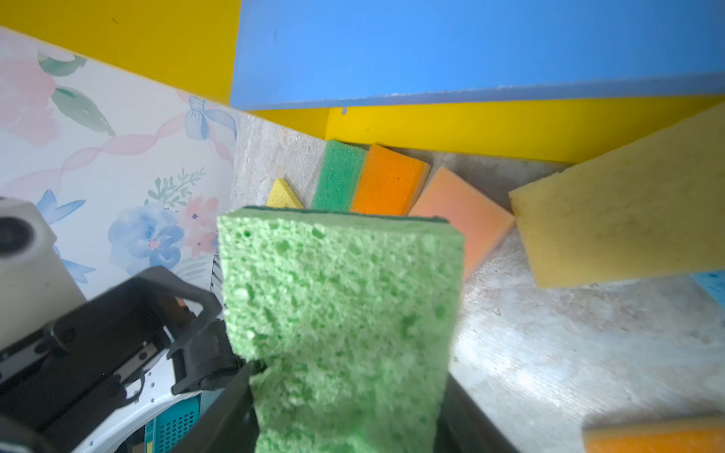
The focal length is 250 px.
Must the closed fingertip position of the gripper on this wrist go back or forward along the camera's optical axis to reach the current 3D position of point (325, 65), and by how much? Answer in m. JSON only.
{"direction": "forward", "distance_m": 0.062}

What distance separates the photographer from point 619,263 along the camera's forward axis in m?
0.146

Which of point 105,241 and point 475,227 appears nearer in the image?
point 475,227

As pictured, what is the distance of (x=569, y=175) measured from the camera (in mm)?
166

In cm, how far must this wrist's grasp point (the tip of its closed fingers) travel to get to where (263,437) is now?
3.0

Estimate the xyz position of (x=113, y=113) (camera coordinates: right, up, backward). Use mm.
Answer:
(-428, 198, -474)

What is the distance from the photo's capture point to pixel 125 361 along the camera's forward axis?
186mm

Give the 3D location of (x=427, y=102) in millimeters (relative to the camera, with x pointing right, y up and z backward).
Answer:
(40, 55, -120)

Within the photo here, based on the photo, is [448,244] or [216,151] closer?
[448,244]

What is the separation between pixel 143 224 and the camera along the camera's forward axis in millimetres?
545

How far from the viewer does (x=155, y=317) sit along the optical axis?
0.674 feet

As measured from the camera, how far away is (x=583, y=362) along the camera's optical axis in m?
0.179

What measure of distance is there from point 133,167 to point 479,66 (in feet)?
2.075

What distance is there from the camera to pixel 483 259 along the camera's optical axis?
20.5cm

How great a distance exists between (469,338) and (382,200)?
0.489 ft

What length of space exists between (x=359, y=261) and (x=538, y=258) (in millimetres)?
175

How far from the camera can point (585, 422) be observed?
17.7 centimetres

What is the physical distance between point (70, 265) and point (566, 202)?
73.7 cm

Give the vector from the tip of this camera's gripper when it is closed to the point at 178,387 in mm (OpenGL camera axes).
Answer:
(-219, -152, -245)

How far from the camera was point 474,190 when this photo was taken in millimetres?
205

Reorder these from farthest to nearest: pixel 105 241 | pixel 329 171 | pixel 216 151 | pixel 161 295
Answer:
pixel 216 151
pixel 105 241
pixel 329 171
pixel 161 295

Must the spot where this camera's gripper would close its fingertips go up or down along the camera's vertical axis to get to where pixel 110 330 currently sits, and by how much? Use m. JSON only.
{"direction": "down", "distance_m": 0.019}

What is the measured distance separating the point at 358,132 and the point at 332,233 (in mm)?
269

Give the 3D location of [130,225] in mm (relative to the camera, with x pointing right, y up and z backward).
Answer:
(-444, 2, -530)

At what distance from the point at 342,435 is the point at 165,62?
0.282m

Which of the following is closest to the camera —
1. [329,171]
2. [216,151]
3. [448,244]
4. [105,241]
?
[448,244]

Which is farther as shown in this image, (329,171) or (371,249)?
(329,171)
